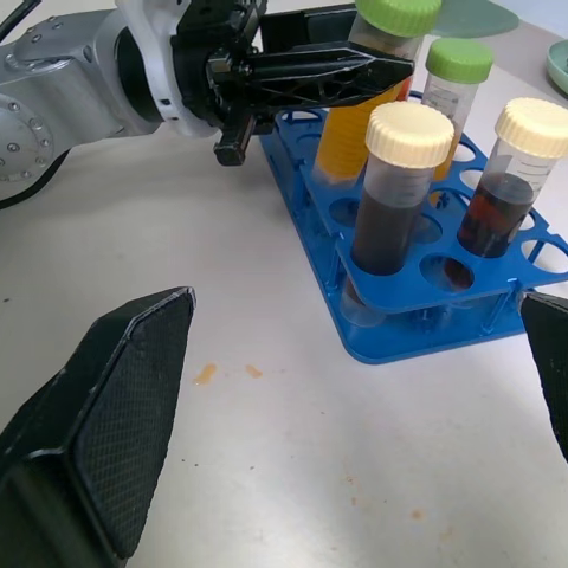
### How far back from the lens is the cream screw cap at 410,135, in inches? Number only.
7.1

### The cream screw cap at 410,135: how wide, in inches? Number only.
1.3

